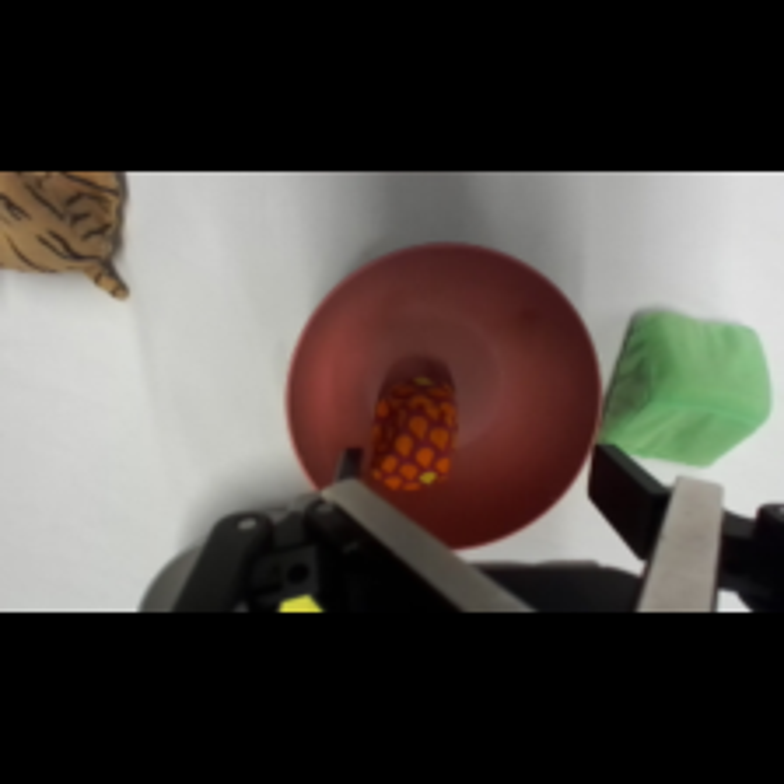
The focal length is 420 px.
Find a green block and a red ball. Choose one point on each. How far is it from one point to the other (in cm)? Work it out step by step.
Green block: at (691, 386), depth ≈ 24.1 cm
Red ball: at (418, 432), depth ≈ 25.0 cm
Offset in the image plane ≈ 15.7 cm
Depth offset = 25.0 - 24.1 = 0.9 cm
Distance = √(offset in the image plane² + depth offset²) = √(15.7² + 0.9²) = 15.7 cm
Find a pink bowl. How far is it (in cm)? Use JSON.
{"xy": [509, 334], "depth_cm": 26.8}
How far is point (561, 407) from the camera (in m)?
0.26
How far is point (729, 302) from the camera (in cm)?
27.7
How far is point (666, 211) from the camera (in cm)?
26.6
